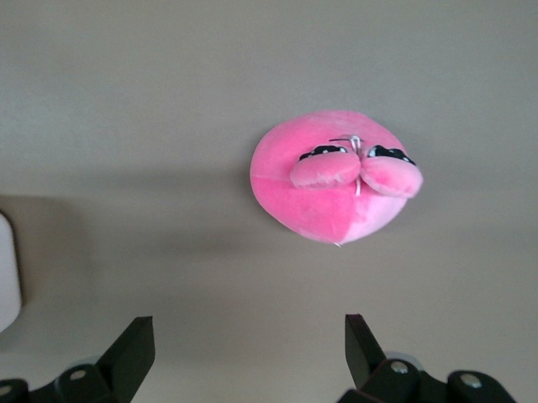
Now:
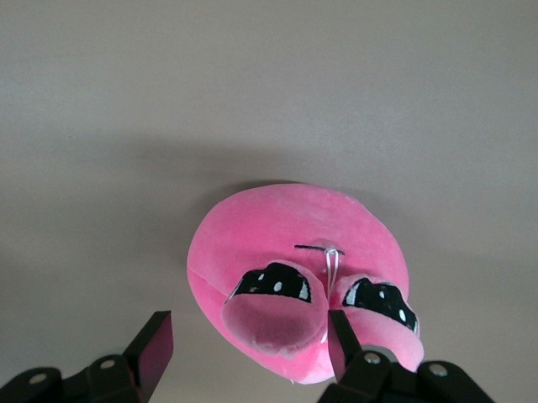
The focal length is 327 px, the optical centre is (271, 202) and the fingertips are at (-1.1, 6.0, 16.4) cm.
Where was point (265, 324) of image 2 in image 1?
[323, 165]
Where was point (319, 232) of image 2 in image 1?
[343, 131]
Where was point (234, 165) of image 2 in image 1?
[269, 113]
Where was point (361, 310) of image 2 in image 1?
[380, 157]
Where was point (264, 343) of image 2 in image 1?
[325, 173]
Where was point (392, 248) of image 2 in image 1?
[397, 141]
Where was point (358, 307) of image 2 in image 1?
[378, 156]
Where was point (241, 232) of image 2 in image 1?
[290, 139]
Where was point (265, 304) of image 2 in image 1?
[319, 157]
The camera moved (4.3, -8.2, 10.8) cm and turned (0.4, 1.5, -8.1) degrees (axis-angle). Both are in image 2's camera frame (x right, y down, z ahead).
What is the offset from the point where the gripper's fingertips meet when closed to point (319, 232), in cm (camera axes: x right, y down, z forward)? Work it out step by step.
Same point in image 1: (343, 131)
Lens distortion: small
Corrected for the turn = (343, 131) rotated by (-0.4, -1.5, 8.1) degrees = (343, 144)
Disparity in y = 144 - 232 = -88 px
Pixels from centre = 144 - 202 = -58 px
Depth = (focal length * move down - pixels from centre * move ahead) / disparity = (327 * (-8.2) - (-58) * 10.8) / (-88) = (-2681.4 - (-626.4)) / (-88) = -2055 / (-88) = 23.4 cm
Right of the camera = (x - centre x) * depth / focal length = (319 - 271) * 23.4 / 327 = 3.4 cm
Down from the camera = (y - centre y) * depth / focal length = (232 - 202) * 23.4 / 327 = 2.1 cm
From the fingertips = (right, down, depth) - fingertips = (3.4, 2.1, 23.4) - (-1.1, 6.0, 16.4) = (4.5, -3.9, 7.0) cm
Would the fingertips close on that exact spot? no
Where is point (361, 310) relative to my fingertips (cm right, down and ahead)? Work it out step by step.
Same point in image 1: (380, 157)
Lens distortion: small
Corrected for the turn = (380, 157) rotated by (-0.4, -1.5, 8.1) degrees = (376, 175)
Disparity in y = 175 - 310 = -135 px
Pixels from centre = 175 - 202 = -27 px
Depth = (focal length * move down - pixels from centre * move ahead) / disparity = (327 * (-8.2) - (-27) * 10.8) / (-135) = (-2681.4 - (-291.6)) / (-135) = -2389.8 / (-135) = 17.7 cm
Right of the camera = (x - centre x) * depth / focal length = (361 - 271) * 17.7 / 327 = 4.9 cm
Down from the camera = (y - centre y) * depth / focal length = (310 - 202) * 17.7 / 327 = 5.8 cm
From the fingertips = (right, down, depth) - fingertips = (4.9, 5.8, 17.7) - (-1.1, 6.0, 16.4) = (6.0, -0.2, 1.3) cm
Would the fingertips close on that exact spot? no
